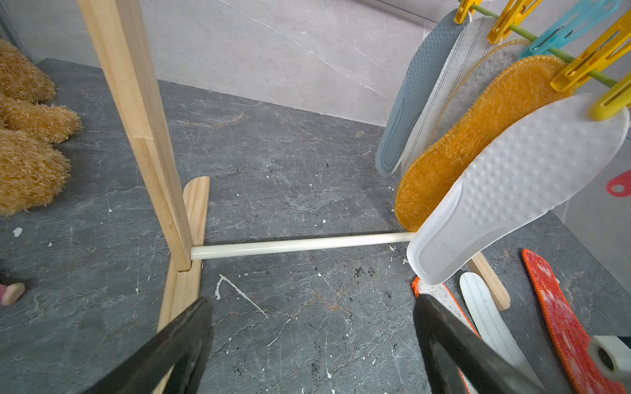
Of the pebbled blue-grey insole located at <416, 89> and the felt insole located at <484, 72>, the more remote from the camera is the pebbled blue-grey insole.
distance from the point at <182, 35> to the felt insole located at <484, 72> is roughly 48.8 cm
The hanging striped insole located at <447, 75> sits 27.0 cm from the camera.
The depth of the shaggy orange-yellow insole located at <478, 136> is 23.7 cm.
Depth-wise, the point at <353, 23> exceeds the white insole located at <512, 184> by 22.9 cm.
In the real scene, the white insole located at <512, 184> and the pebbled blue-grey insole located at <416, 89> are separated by 17.3 cm, point to point.
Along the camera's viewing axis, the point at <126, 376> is 5.4 cm out.
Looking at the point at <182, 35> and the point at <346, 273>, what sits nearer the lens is the point at <346, 273>.
